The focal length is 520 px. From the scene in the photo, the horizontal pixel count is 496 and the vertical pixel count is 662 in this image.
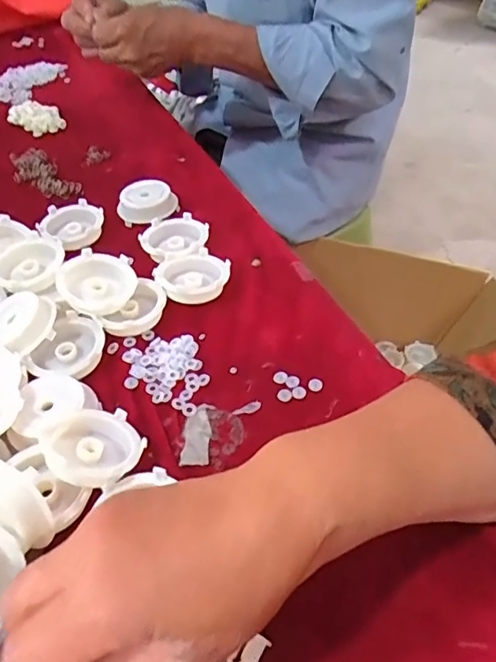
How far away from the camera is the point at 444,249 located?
1.374 meters

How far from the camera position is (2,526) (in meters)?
0.264

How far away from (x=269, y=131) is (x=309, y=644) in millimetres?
696

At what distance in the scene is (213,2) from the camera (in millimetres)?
816

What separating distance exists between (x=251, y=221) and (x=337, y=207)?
0.375 meters

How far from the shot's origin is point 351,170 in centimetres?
81.0

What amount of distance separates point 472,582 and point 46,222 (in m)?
0.457

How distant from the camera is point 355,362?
0.367 meters

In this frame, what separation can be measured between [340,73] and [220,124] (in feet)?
0.781

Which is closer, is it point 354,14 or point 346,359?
point 346,359

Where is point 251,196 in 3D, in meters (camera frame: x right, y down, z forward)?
(0.006, -0.217, 0.843)

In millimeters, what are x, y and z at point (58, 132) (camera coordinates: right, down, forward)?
(-246, -258, 679)

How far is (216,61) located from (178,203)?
244 mm

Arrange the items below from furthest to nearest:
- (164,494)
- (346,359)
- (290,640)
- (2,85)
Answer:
(2,85), (346,359), (290,640), (164,494)

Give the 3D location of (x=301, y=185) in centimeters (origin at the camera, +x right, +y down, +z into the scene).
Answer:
(8.1, -22.1, 79.4)

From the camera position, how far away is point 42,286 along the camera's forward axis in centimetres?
41.3

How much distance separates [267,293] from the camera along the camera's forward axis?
0.420 m

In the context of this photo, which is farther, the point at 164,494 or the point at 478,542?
the point at 478,542

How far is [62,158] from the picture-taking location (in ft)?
2.025

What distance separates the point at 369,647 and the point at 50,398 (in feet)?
0.780

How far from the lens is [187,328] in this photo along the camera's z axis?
0.403m

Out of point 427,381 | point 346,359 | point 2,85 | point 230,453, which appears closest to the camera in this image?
point 427,381

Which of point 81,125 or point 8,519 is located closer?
point 8,519
